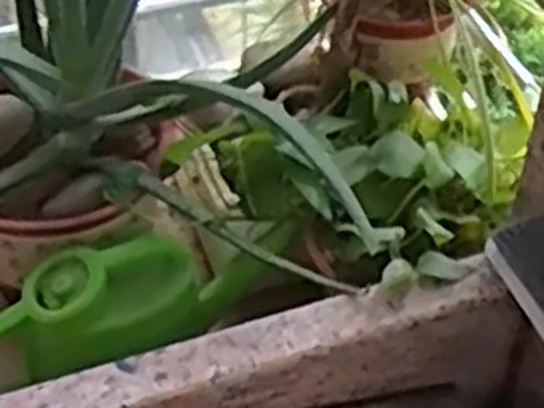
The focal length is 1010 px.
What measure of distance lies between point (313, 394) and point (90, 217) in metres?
0.278

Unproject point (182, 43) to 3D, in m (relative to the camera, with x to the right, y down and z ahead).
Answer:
(-0.102, -0.185, 1.177)

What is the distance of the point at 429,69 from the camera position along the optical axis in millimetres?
1064

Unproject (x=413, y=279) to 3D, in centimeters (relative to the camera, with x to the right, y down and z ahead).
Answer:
(12.0, 6.4, 85.0)

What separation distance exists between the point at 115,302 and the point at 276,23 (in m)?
0.421

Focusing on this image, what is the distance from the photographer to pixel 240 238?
36.99 inches

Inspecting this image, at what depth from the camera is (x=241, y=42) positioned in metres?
1.209

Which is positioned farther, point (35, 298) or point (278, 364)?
point (35, 298)

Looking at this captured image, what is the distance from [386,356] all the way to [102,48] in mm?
374

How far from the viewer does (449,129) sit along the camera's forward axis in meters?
1.045

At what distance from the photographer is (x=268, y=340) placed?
0.810 m

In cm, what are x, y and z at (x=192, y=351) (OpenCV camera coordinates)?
(-6.1, 11.5, 79.9)

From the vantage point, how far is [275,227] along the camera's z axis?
102.0cm

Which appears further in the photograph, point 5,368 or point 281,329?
point 5,368

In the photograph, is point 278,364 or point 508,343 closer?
point 278,364

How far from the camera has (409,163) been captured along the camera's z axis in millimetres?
940

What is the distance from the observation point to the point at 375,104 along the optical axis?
3.301ft

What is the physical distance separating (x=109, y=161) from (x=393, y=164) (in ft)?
0.921

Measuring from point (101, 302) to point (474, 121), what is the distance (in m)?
0.408

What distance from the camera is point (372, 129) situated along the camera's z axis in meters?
0.998

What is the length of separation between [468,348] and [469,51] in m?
0.299
